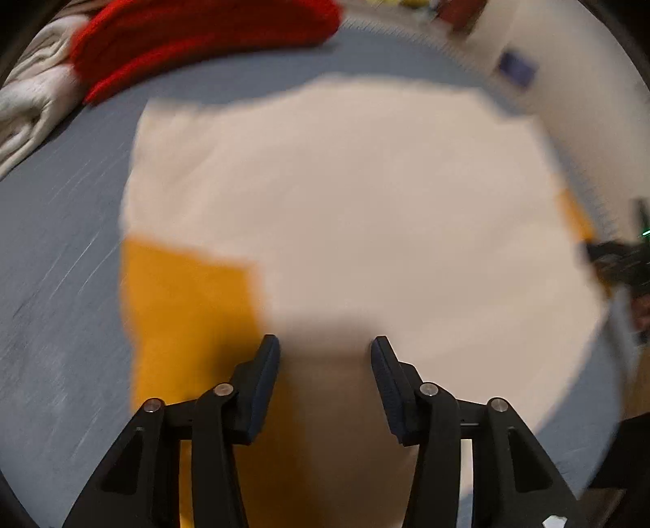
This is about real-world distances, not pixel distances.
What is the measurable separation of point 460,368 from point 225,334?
0.125m

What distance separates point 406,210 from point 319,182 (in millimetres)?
61

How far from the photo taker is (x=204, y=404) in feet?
0.224

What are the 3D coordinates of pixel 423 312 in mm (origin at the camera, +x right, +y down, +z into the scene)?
(55, 20, 131)

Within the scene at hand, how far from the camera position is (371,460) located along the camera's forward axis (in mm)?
96

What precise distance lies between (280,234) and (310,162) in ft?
0.207

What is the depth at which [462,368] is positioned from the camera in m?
0.119

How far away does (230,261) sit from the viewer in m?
0.120

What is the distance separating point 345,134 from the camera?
174mm

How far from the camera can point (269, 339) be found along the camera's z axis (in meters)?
0.106

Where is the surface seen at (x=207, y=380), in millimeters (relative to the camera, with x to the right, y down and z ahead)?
(-54, 48, 101)

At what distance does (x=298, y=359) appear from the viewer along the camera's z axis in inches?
4.32

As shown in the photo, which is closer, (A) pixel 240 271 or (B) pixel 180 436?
(B) pixel 180 436

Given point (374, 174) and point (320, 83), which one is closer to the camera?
point (374, 174)

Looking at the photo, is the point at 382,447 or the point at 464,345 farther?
the point at 464,345

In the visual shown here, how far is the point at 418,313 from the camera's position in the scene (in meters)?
0.130

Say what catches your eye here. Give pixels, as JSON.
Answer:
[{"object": "blue-grey bed", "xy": [60, 284]}]

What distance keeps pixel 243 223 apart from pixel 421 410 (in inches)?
4.70
